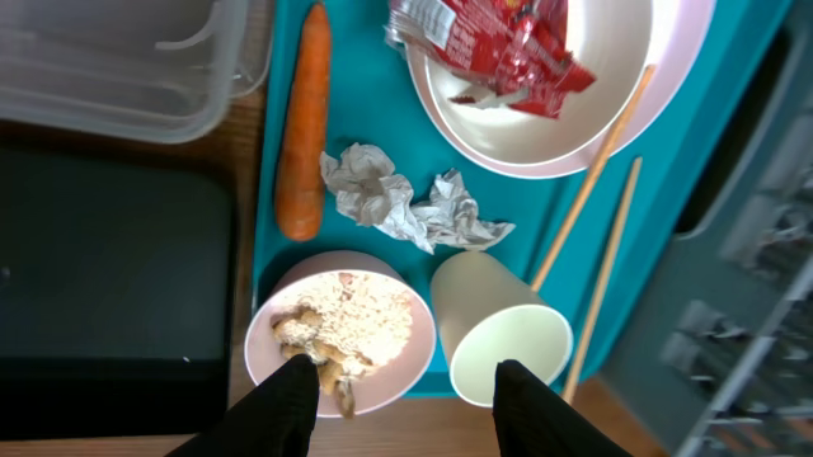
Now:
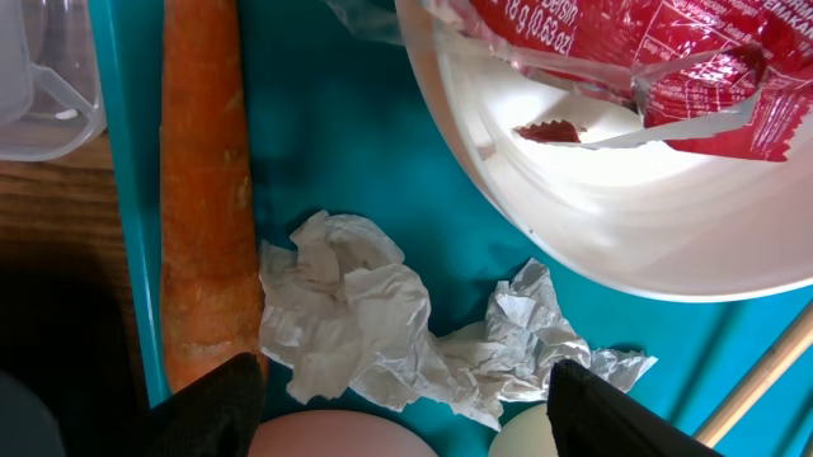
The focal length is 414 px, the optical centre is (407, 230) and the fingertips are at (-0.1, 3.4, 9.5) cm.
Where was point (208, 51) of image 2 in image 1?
[322, 53]
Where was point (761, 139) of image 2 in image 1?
[549, 109]
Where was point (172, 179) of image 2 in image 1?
[298, 109]
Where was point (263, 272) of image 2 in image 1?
[323, 170]
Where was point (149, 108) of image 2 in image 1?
[288, 77]
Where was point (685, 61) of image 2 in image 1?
[515, 75]
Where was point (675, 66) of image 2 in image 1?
[511, 76]
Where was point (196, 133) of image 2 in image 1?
[312, 88]
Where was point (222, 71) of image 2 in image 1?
[325, 63]
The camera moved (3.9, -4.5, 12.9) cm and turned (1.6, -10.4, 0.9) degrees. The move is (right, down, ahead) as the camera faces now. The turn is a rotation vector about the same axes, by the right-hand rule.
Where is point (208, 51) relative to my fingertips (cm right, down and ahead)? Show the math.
In image 1: (322, 53)
Lens distortion: small
With the camera's turn undone = (322, 53) rotated by (-1.6, 10.4, -0.9) degrees = (396, 71)
Shift in x = 396 - 208 = 188 px
Pixels from centre = 396 - 407 = -11 px
Depth = (focal length * move right - pixels from centre * move ahead) / shift = (414 * 3.9 - (-11) * 12.9) / 188 = (1614.6 - (-141.9)) / 188 = 1756.5 / 188 = 9.3 cm
Right of the camera = (x - centre x) * depth / focal length = (208 - 407) * 9.3 / 414 = -4.5 cm
Down from the camera = (y - centre y) * depth / focal length = (51 - 230) * 9.3 / 414 = -4.0 cm
Offset = (right, down, depth) - fingertips = (-4.5, -4.0, 9.3) - (-0.1, 3.4, 9.5) = (-4.4, -7.4, -0.2) cm
Between the fingers? no
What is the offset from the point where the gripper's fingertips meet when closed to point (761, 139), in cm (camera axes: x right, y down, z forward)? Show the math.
In image 1: (549, 109)
Lens distortion: small
With the camera's turn undone = (549, 109) rotated by (-1.6, 10.4, -0.9) degrees = (636, 109)
Shift in x = 636 - 761 = -125 px
Pixels from centre = 636 - 407 = 229 px
Depth = (focal length * move right - pixels from centre * move ahead) / shift = (414 * 3.9 - 229 * 12.9) / (-125) = (1614.6 - 2954.1) / (-125) = -1339.5 / (-125) = 10.7 cm
Right of the camera: about 9.3 cm
Down from the camera: about -2.4 cm
Offset = (right, down, depth) - fingertips = (9.3, -2.4, 10.7) - (-0.1, 3.4, 9.5) = (9.4, -5.8, 1.2) cm
Between the fingers? no
